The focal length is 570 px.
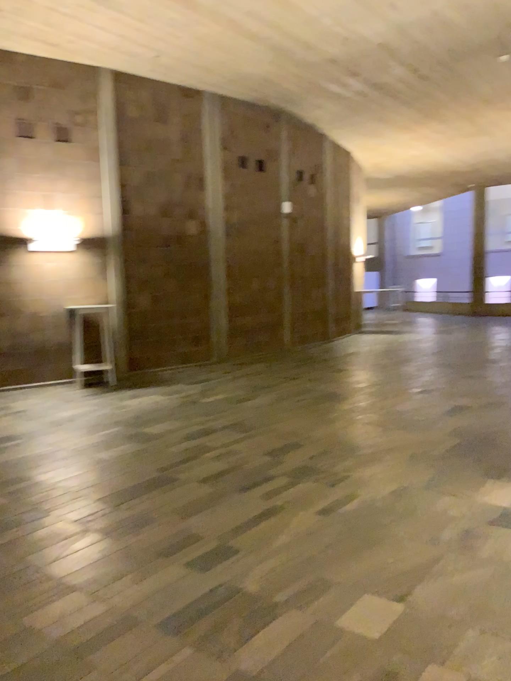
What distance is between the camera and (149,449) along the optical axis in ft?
15.7

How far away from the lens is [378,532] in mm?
3178

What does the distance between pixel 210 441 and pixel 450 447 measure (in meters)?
2.01

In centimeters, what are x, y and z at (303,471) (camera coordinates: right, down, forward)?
(36, 102, 419)

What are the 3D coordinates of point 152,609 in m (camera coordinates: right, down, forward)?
(-0.45, 1.21, 2.48)

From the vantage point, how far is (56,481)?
4090mm

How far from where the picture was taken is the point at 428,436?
4.90m

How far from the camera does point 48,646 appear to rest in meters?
2.25

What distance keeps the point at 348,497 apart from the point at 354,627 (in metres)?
1.39

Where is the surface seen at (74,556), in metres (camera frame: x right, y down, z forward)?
(-0.94, 1.17, 2.97)

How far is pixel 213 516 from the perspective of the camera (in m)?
3.44

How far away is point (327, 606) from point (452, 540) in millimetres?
955

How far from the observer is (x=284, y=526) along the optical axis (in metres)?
3.28

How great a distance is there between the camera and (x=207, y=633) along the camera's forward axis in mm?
2297

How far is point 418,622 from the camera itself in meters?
2.34
